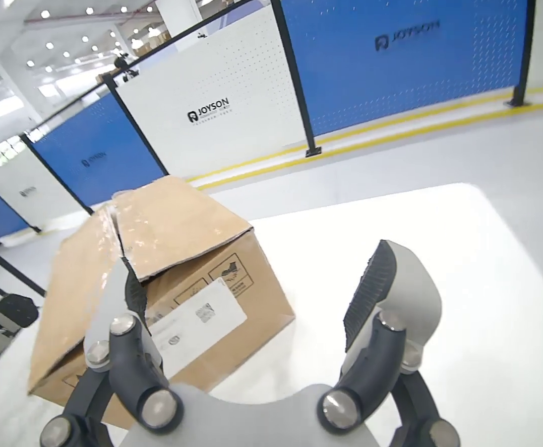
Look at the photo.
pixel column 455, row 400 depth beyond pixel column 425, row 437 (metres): 0.14
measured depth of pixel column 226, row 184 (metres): 2.25
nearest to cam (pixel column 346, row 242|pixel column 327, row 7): pixel column 346, row 242
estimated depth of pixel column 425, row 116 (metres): 1.90
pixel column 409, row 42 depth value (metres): 1.59
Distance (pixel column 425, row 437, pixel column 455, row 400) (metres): 0.21
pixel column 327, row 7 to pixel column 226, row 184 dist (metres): 1.50
